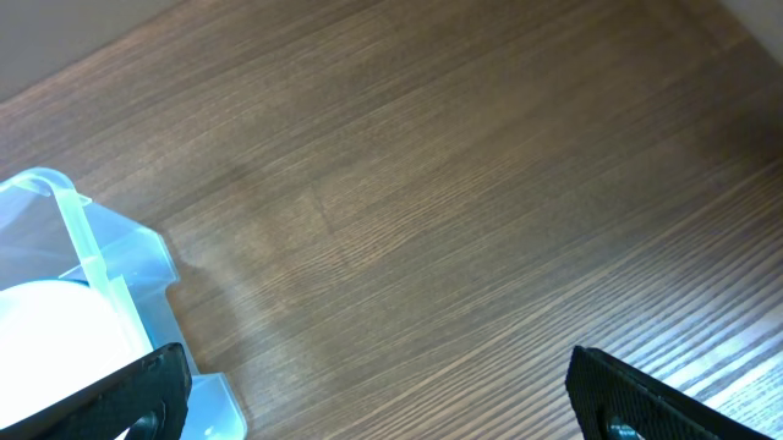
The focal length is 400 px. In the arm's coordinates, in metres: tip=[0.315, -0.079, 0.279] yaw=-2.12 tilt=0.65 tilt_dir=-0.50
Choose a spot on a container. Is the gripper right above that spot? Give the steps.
Container: pixel (86, 262)
Where the gripper would land: (400, 322)
Offset right in the image ~ -0.215 m
Offset up in the image ~ 0.042 m
Image right, in the arm's axes = (cos(yaw), sin(yaw)) = (cos(-2.12), sin(-2.12)) = (-0.522, -0.853)
Image up, in the arm's axes = (-sin(yaw), cos(yaw)) = (0.853, -0.522)
Move = offset right * image right + offset up * image up = -0.215 * (-0.522, -0.853) + 0.042 * (0.853, -0.522) = (0.148, 0.161) m
Goal = tip + move = (0.315, -0.079) + (0.148, 0.161) = (0.463, 0.082) m
Distance to move = sqrt(0.148**2 + 0.161**2) = 0.219 m
Lined up (within 0.02 m)? 0.219 >= 0.02, so no
